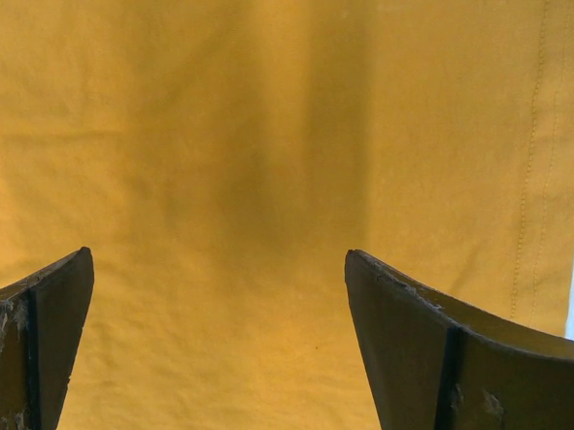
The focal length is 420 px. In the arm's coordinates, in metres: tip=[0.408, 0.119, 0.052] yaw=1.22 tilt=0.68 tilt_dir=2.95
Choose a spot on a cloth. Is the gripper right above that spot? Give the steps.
Cloth: at (224, 122)
Going straight down, the gripper lands at: (229, 233)
Gap right in the image ~ -0.002 m
Gap up in the image ~ 0.047 m
Image right, in the arm's axes = (cos(yaw), sin(yaw)) = (cos(1.22), sin(1.22)) = (0.344, 0.939)
Image up, in the arm's axes = (-sin(yaw), cos(yaw)) = (-0.939, 0.344)
Move = gap right * image right + gap up * image up = -0.002 * (0.344, 0.939) + 0.047 * (-0.939, 0.344) = (-0.045, 0.014) m
Goal = tip + move = (0.408, 0.119) + (-0.045, 0.014) = (0.363, 0.133) m
Distance to move = sqrt((-0.045)**2 + 0.014**2) = 0.047 m
Lined up (within 0.02 m)? 0.047 >= 0.02, so no
